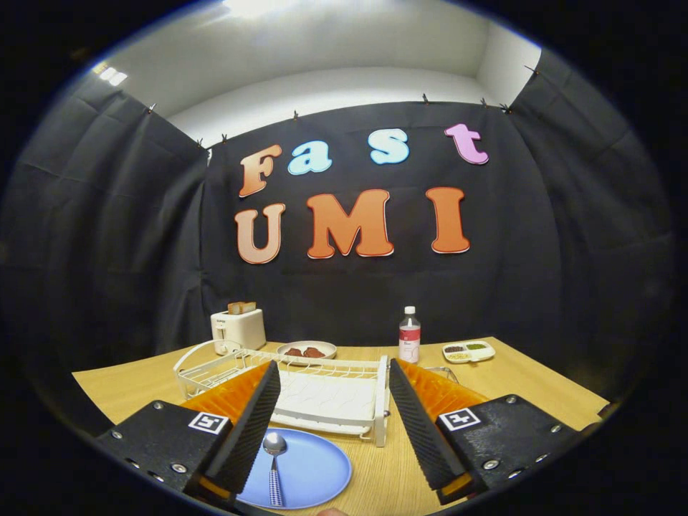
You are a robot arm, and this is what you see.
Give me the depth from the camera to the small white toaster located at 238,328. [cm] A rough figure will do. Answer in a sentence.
The small white toaster located at 238,328 has a depth from the camera of 62 centimeters.
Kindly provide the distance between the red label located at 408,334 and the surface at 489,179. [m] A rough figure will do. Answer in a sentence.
The surface at 489,179 lies at a distance from the red label located at 408,334 of about 0.81 meters.
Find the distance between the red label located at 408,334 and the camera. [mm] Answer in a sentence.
In this image, the depth of the red label located at 408,334 is roughly 557 millimeters.
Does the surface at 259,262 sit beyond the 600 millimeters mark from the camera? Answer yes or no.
yes
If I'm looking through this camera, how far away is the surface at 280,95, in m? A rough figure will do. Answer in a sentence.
In camera coordinates, the surface at 280,95 has a depth of 1.14 meters.
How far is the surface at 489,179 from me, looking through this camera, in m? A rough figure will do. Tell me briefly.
The surface at 489,179 is at a depth of 0.81 meters.
